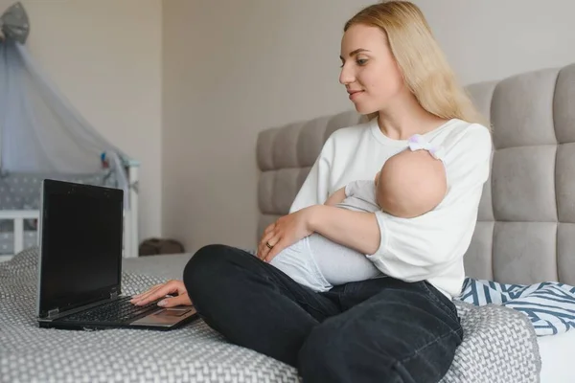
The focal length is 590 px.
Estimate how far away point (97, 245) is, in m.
1.01
